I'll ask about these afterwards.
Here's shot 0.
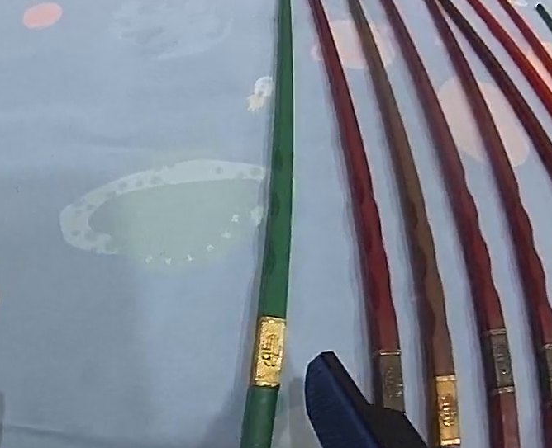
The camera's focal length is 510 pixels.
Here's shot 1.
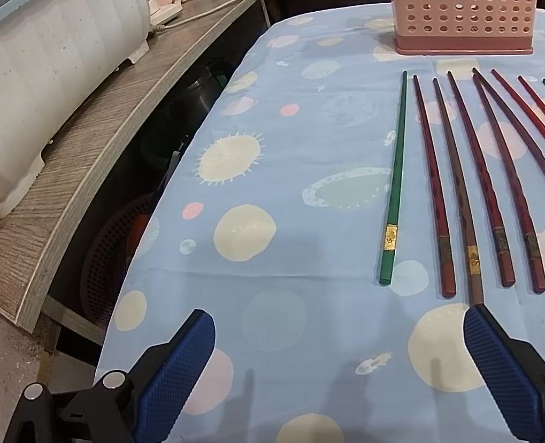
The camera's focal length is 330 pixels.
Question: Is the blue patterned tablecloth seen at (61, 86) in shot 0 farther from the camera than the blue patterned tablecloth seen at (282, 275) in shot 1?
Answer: nope

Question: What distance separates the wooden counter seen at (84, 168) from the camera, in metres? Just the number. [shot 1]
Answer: 0.261

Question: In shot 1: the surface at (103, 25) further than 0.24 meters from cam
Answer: yep

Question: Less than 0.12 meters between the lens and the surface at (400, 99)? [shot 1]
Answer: nope

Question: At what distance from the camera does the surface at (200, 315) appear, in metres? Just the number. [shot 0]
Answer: 0.142

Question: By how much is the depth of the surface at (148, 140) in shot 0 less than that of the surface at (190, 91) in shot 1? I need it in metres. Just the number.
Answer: 0.427

